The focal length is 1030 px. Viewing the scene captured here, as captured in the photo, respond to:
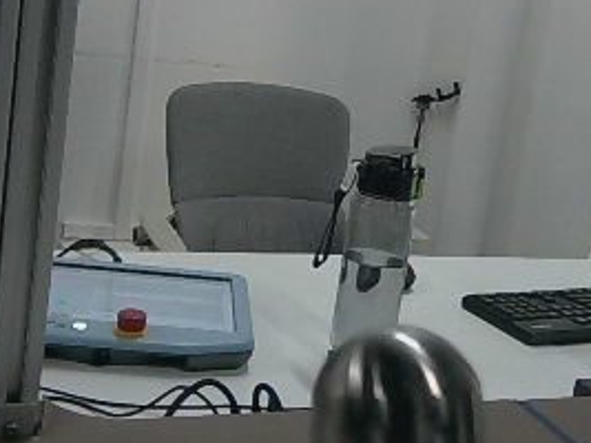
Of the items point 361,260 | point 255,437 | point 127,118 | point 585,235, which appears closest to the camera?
point 255,437

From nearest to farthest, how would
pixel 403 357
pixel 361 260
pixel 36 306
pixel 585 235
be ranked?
pixel 403 357 < pixel 36 306 < pixel 361 260 < pixel 585 235

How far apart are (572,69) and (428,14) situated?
54.6cm

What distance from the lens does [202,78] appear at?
266.3 centimetres

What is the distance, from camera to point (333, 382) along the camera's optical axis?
12.2 cm

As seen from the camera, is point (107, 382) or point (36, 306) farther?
point (107, 382)

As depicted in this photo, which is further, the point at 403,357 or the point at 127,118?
the point at 127,118

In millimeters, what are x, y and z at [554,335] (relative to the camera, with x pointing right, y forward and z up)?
(316, 1257, -139)

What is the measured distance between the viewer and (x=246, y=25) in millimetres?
2667

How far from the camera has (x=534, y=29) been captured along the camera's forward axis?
2557 mm

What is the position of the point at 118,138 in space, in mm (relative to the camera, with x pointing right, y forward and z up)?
(-450, 2626, 212)

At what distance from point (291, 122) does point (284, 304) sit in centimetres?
105.7

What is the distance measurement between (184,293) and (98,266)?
11.3cm

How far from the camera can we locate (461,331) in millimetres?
1261

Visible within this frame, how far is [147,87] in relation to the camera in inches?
102.73

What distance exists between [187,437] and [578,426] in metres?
0.30

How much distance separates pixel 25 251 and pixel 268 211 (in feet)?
5.47

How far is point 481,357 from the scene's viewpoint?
1.17 metres

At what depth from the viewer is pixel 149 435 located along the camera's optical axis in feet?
2.17

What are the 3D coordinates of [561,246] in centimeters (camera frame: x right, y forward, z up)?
(64.3, 248.0, -6.1)

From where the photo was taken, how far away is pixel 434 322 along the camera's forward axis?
4.171ft

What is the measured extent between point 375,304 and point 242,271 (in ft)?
1.06

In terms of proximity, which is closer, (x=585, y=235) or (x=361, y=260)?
(x=361, y=260)
